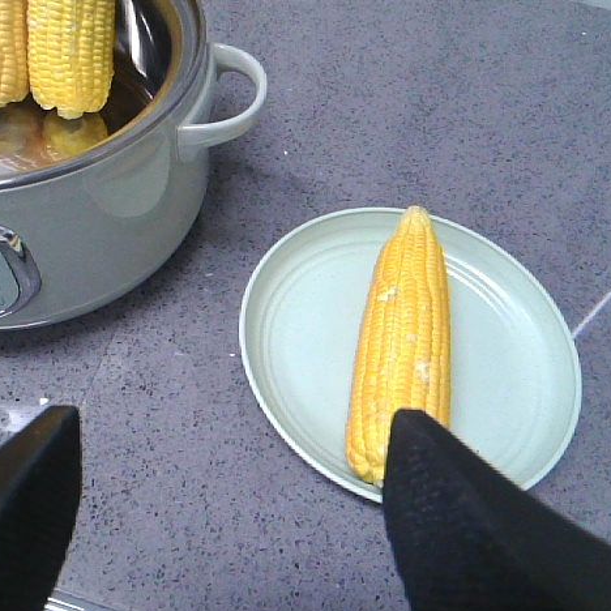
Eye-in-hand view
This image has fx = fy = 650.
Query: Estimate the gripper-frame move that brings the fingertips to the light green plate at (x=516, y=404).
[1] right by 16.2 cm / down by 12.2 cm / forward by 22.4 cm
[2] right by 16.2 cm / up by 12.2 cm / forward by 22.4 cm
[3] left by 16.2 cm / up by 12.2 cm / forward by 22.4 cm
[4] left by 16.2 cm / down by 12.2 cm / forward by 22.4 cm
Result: 1
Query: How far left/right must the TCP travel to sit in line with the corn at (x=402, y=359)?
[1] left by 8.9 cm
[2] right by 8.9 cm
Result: 2
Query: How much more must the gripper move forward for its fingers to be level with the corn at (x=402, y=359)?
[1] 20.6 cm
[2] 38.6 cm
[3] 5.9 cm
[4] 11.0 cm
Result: 1
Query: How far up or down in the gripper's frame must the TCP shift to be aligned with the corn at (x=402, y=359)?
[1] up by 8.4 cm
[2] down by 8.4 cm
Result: 2
